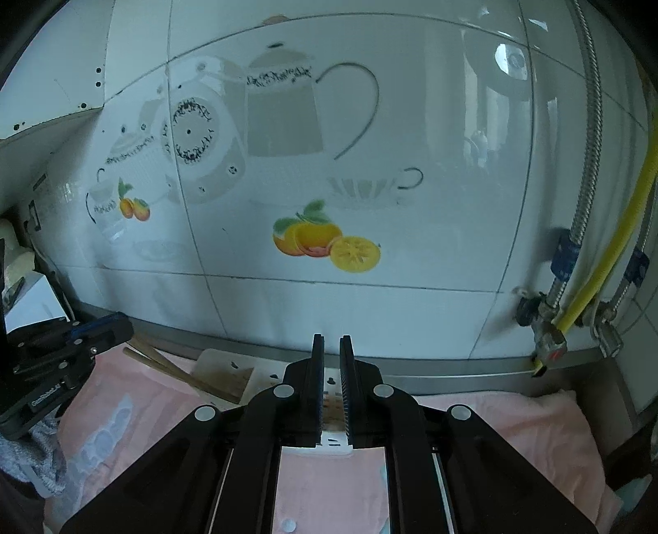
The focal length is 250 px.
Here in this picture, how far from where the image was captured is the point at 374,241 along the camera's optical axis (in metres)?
0.22

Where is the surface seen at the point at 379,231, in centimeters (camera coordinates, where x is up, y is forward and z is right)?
(4.2, 21.3, 4.4)

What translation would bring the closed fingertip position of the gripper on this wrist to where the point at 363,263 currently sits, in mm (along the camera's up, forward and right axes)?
(51, 105, 32)

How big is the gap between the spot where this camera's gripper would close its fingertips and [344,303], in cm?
13.7

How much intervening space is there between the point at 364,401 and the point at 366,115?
0.18 metres

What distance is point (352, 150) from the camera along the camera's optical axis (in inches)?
7.02

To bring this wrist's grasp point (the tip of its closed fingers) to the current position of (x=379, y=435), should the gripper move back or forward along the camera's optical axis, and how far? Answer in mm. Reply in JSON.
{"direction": "back", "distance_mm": 67}

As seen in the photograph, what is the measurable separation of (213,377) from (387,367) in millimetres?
217

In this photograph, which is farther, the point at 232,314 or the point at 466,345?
the point at 232,314

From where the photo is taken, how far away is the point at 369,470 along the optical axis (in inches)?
10.63

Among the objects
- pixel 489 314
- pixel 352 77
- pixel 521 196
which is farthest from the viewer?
pixel 489 314

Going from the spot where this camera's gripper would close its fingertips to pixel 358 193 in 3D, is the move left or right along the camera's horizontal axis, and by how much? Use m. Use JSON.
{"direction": "right", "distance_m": 0.024}

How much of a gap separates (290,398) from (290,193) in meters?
0.18

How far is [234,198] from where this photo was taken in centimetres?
21.7

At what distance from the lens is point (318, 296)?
10.42 inches

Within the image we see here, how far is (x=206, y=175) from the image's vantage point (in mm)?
207

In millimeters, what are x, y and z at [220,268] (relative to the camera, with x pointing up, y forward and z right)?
(13, 267, -121)

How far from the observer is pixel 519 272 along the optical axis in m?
0.21

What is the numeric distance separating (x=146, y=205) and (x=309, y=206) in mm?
202

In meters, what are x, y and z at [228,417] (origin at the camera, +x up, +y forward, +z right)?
(-0.044, 0.067, -0.031)

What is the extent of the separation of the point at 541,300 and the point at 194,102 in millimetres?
395

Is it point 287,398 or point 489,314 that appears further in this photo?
point 489,314

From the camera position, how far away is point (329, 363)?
0.959 feet

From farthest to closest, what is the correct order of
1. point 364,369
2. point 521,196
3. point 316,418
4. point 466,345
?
point 466,345 > point 521,196 > point 364,369 > point 316,418

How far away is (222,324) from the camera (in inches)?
12.71

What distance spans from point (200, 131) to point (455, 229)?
24.7 cm
